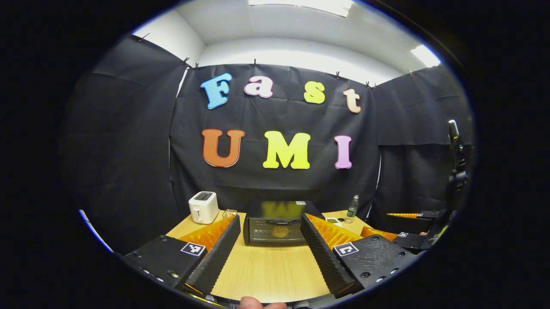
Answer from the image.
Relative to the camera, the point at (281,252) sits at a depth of 17 in.
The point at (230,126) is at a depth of 36 in.
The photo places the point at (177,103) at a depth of 30 in.
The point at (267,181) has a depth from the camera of 36 in.
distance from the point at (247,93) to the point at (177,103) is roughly 22 in
